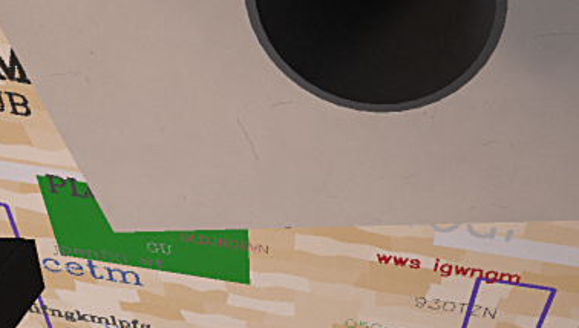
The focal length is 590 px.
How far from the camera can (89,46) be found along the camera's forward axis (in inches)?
13.14

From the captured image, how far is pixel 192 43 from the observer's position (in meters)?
0.317

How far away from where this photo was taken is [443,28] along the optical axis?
0.616 feet

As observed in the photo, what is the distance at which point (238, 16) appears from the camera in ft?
0.981

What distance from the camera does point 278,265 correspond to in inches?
16.75

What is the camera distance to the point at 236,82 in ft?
1.073

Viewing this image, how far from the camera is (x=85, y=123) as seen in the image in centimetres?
37.3
